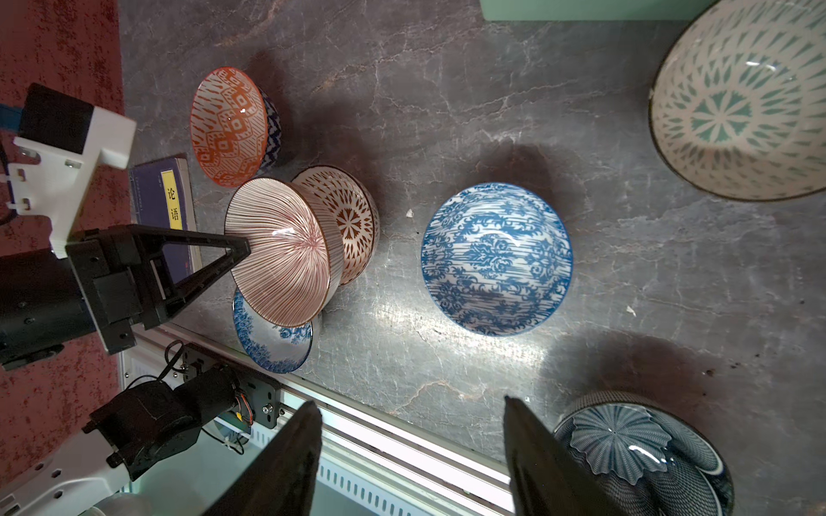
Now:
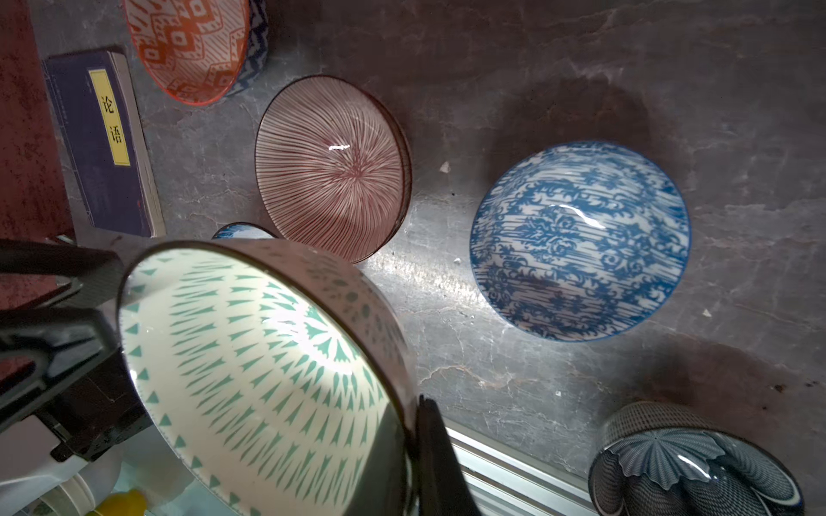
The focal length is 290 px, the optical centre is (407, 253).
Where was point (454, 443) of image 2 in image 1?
[446, 461]
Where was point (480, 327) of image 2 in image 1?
[452, 341]
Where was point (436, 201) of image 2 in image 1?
[406, 239]
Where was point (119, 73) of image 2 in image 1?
[182, 172]
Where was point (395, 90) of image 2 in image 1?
[369, 163]
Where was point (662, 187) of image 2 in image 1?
[544, 208]
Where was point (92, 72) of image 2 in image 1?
[163, 173]
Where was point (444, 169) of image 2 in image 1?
[409, 215]
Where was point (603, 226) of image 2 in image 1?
[527, 244]
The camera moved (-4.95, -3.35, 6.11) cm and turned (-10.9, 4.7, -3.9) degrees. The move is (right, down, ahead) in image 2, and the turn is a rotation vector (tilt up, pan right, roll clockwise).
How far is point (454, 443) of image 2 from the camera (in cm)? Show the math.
Same point in image 1: (446, 461)
Lens distortion: small, but non-square pixels can throw off triangulation
Estimated depth ≈ 31.8 cm
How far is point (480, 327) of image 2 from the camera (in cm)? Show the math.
Same point in image 1: (452, 341)
Lens distortion: small
Corrected for the turn = (452, 341) rotated by (10.9, -4.7, 3.9) degrees = (423, 285)
Shift in x = 423 - 480 = -57 px
Pixels from centre = 423 - 407 = 16 px
Depth = (focal length × move right - pixels from centre × move ahead) / shift = (290 × (-4.95) - 16 × 6.11) / (-57) = (-1435.5 - 97.76) / (-57) = -1533.26 / (-57) = 26.9 cm
